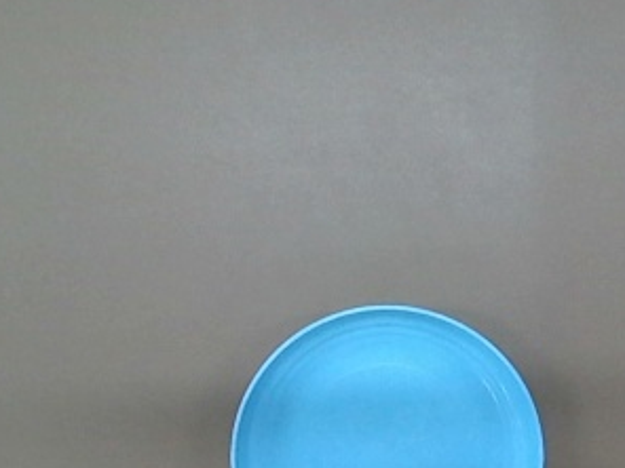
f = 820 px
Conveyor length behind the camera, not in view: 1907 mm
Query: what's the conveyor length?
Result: 1907 mm
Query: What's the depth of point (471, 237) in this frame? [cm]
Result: 52.2 cm.
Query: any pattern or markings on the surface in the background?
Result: No clear pattern or markings, it's a mostly plain grey with slight shading variation.
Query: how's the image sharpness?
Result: A bit soft, low detail
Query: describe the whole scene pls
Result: A round, light blue dish sits on a plain grey surface, partly cut off by the bottom edge of the frame. It looks empty in the part that's visible. The rest of the view is bare surface.
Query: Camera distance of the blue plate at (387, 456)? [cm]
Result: 52.1 cm.
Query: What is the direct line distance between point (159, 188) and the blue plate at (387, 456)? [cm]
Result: 22.7 cm.
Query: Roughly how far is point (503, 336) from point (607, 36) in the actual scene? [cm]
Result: 20.0 cm.
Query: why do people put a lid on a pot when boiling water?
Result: It traps heat and steam so the water boils faster.
